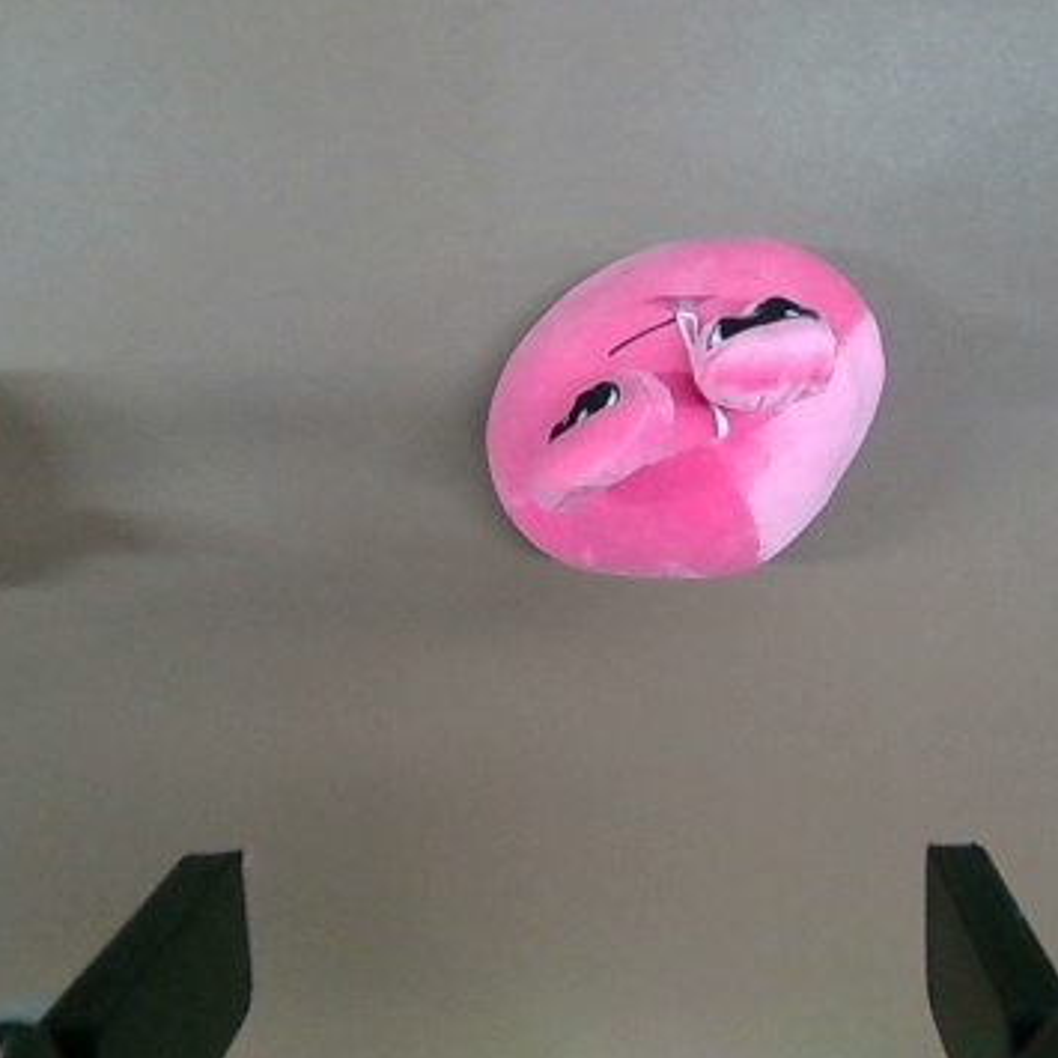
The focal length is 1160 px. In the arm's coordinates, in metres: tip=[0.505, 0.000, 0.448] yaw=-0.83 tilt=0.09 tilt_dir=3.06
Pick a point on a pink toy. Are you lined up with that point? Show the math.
Pink toy: at (683, 439)
Spot straight below the gripper: (682, 460)
Offset right in the picture ≈ 0.002 m
Offset up in the picture ≈ 0.011 m
Picture right, in the arm's axes = (cos(yaw), sin(yaw)) = (cos(-0.83), sin(-0.83)) = (0.675, -0.738)
Picture up, in the arm's axes = (-sin(yaw), cos(yaw)) = (0.738, 0.675)
Move = offset right * picture right + offset up * picture up = 0.002 * (0.675, -0.738) + 0.011 * (0.738, 0.675) = (0.009, 0.006) m
New position = tip + move = (0.505, 0.000) + (0.009, 0.006) = (0.514, 0.006) m
Distance to move = sqrt(0.009^2 + 0.006^2) = 0.011 m
Lined up (within 0.02 m)? 0.011 < 0.02, so yes
